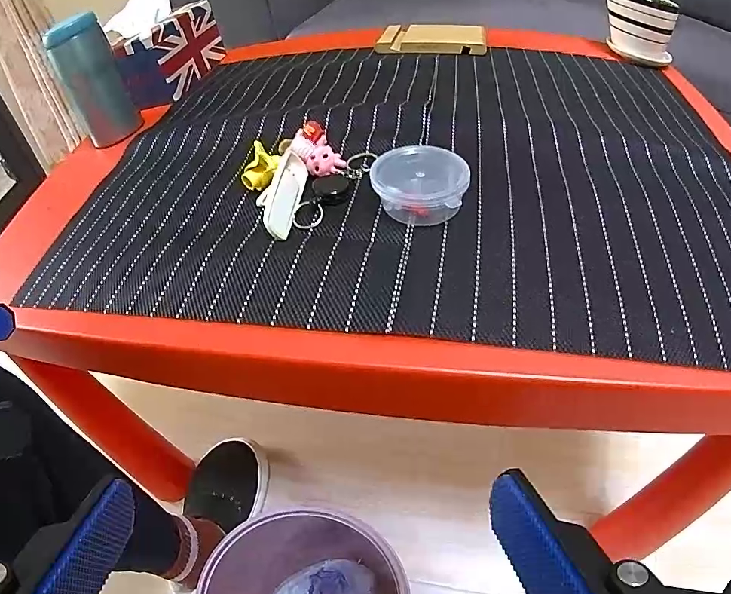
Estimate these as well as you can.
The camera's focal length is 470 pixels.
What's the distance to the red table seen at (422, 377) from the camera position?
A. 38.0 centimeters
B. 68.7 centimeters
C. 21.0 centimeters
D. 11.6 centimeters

C

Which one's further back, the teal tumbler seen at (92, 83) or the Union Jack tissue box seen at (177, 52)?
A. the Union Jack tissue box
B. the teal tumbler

A

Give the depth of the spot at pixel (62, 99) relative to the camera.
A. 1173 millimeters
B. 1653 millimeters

A

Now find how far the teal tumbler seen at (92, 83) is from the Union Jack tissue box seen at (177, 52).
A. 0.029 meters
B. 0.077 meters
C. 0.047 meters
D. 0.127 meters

D

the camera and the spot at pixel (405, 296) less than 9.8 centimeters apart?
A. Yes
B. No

B

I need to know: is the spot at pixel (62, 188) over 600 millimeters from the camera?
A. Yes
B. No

B

